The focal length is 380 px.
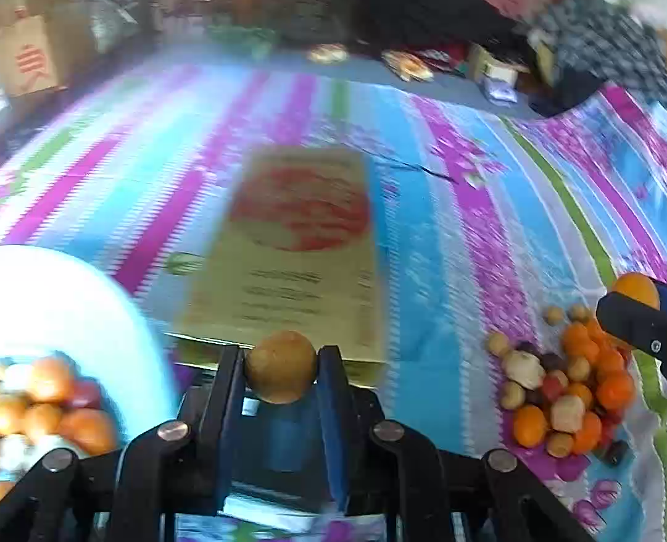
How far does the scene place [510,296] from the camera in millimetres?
429

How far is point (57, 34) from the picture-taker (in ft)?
3.10

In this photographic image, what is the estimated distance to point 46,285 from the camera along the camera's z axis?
225mm

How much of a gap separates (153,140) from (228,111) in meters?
0.18

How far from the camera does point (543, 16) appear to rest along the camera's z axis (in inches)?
38.45

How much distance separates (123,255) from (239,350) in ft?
1.10

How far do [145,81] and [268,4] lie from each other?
1.16 meters

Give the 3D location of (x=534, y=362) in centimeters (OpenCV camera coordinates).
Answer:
(19.6, 8.6, 32.0)

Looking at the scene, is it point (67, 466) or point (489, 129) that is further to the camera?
point (489, 129)

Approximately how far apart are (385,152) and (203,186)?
1.038ft

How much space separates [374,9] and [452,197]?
120.1 centimetres

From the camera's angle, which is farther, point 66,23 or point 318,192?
point 66,23

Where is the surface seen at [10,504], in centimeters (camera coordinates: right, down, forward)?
(-5.6, 4.4, 4.0)

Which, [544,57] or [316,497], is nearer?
[316,497]

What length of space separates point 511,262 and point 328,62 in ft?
2.60

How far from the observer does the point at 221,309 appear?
0.21 metres

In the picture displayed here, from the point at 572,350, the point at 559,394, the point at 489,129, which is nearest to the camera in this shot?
the point at 559,394

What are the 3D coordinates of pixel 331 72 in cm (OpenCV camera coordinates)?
(1.0, -53.2, 92.1)

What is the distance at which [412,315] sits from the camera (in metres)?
0.38

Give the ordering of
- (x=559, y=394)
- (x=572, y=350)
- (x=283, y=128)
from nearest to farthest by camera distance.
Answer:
(x=559, y=394) → (x=572, y=350) → (x=283, y=128)

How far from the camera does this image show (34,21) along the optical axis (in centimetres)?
81.9

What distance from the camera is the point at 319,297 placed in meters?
0.23

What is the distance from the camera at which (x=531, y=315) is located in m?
0.41
